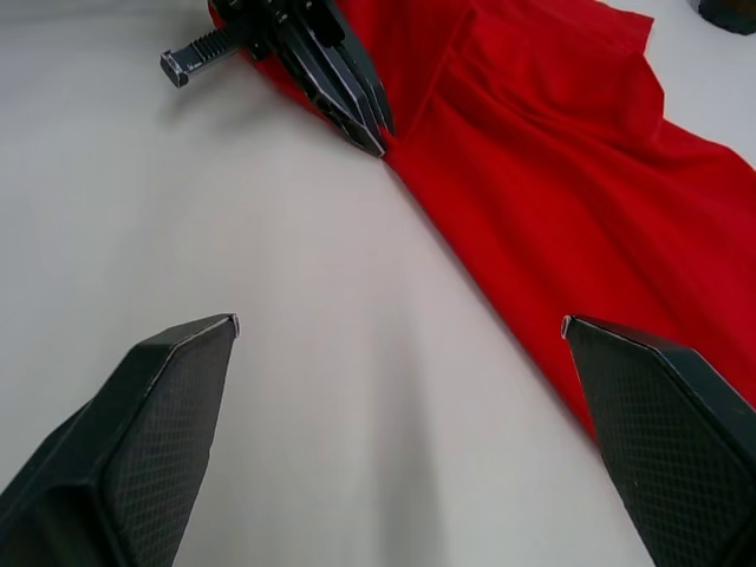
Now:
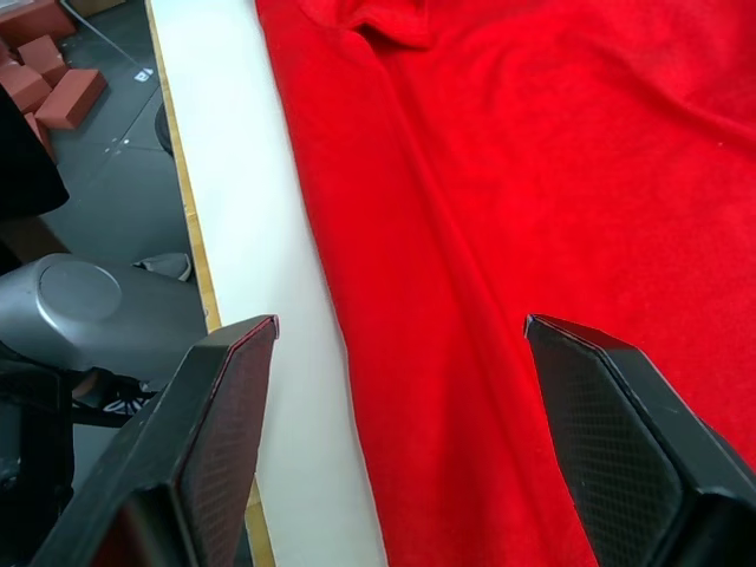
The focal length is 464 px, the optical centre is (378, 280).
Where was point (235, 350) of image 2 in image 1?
on the gripper
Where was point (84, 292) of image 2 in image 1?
out of view
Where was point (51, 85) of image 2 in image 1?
out of view
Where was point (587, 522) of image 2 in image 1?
on the gripper
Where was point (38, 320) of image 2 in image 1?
out of view
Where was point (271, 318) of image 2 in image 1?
on the gripper
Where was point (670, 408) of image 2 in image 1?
on the gripper
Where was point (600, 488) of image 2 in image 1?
on the gripper
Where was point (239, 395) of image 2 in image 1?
on the gripper
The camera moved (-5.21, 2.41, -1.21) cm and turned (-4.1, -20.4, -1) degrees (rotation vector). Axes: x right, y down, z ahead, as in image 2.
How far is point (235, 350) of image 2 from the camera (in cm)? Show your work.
Match in image 1: it moves with the camera, so can't triangulate
Depth by eye ~ 7.8 cm
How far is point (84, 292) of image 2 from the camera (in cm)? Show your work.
Match in image 1: out of view, so can't triangulate
Depth by eye ~ 33.2 cm
